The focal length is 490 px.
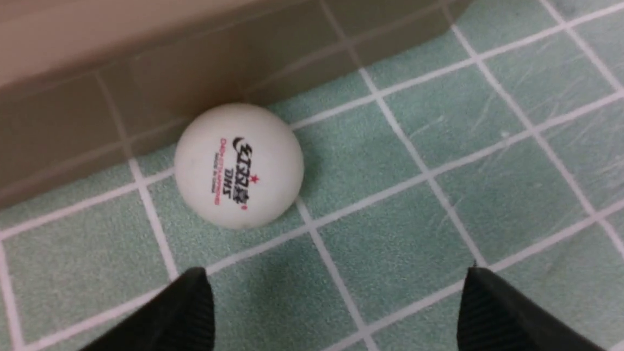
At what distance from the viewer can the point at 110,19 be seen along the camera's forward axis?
0.092 m

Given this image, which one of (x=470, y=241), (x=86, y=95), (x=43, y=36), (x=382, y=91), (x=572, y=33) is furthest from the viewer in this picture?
(x=572, y=33)

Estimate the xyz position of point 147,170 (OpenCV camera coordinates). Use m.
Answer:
(-0.059, -0.002, 0.179)

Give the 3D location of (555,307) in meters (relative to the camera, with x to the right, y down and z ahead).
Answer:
(0.082, 0.044, 0.164)

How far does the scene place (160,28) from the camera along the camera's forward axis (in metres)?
0.092

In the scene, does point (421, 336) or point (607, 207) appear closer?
point (421, 336)

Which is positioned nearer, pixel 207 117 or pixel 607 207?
pixel 207 117

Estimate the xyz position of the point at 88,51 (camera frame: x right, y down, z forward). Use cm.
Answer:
(-4.0, -2.2, 8.9)

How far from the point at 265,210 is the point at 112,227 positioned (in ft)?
0.189

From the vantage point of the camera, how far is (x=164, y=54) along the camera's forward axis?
0.118m

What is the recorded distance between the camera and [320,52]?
0.540 feet

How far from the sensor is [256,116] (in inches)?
5.84

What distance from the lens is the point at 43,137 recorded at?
0.434 feet

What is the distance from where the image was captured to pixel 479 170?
0.186 metres

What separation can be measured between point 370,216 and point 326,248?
0.80 inches

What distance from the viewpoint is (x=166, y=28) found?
3.64 inches

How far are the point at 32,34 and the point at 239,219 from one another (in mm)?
73

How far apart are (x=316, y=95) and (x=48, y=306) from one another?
11.9 centimetres

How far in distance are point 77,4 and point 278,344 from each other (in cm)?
10.8

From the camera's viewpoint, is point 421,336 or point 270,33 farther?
point 421,336

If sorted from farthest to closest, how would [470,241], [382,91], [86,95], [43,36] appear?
[382,91] → [470,241] → [86,95] → [43,36]

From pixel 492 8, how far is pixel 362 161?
10.5 centimetres

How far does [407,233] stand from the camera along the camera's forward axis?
0.567 ft
